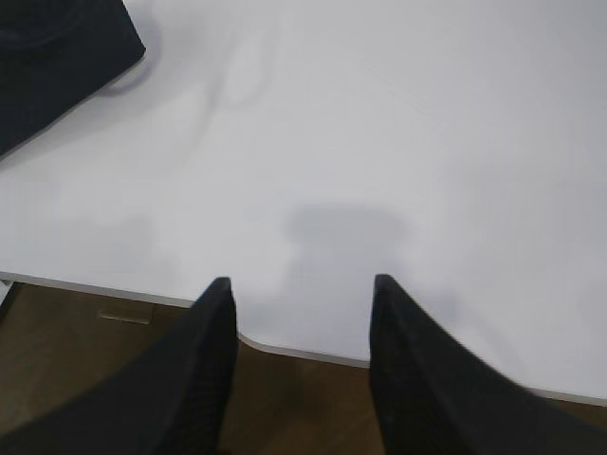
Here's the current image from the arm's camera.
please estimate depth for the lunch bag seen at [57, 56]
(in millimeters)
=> 372 millimeters.
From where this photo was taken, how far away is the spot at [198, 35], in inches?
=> Roughly 20.7 inches from the viewpoint.
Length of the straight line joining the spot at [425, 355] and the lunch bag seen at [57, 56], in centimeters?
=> It's about 39.2 centimeters.
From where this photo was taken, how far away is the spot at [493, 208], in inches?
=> About 16.0 inches.
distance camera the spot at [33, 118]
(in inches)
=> Close to 16.0 inches.
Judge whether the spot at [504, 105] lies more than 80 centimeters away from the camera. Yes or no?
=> no
